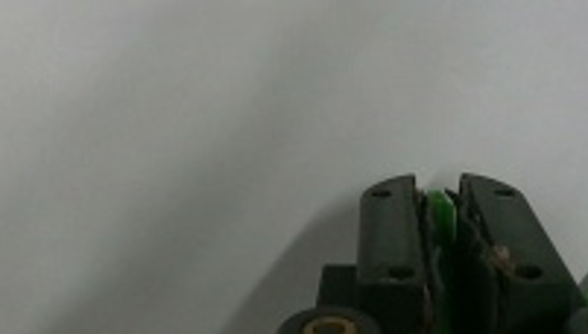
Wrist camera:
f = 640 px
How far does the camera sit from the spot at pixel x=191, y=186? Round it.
about 12 cm

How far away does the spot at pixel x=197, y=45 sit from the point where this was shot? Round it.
about 12 cm

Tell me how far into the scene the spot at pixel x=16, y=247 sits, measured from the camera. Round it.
about 12 cm

